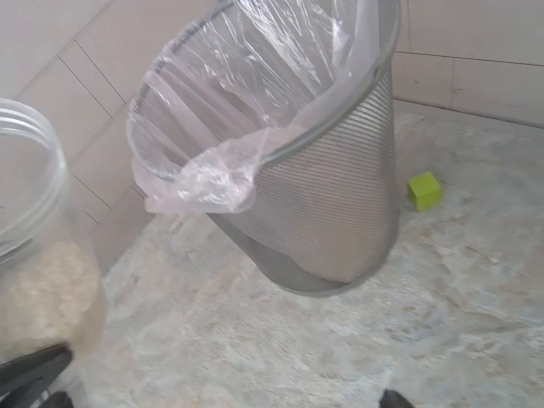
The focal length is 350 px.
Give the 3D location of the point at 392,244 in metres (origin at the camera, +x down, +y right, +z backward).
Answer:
(0.051, 0.154, -0.491)

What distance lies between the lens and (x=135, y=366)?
0.529m

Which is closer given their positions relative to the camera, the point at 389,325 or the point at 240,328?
the point at 389,325

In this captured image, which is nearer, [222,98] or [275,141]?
[275,141]

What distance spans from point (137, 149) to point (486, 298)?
0.403 meters

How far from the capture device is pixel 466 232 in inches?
18.55

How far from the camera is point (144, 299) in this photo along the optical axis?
23.34 inches

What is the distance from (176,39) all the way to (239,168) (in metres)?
0.244

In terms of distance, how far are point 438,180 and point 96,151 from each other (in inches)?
22.72

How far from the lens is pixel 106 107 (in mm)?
619

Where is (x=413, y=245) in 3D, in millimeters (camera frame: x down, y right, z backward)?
(51, 176, -483)

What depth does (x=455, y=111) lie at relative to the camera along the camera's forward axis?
571mm

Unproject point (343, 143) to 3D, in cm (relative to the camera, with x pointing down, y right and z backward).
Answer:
(-4.3, 5.2, -28.1)

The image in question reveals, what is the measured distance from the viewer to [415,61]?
21.34 inches

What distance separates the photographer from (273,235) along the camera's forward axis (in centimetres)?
36.2

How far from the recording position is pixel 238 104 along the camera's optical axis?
0.446 m

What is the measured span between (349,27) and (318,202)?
16.6cm

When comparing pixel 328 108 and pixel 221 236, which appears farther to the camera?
pixel 221 236

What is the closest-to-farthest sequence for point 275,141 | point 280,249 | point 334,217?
point 275,141 < point 334,217 < point 280,249

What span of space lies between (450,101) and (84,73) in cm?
59.1

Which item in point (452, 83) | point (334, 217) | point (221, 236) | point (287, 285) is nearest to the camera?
point (334, 217)

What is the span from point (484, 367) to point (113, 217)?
644 mm

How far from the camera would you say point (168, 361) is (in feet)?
1.683
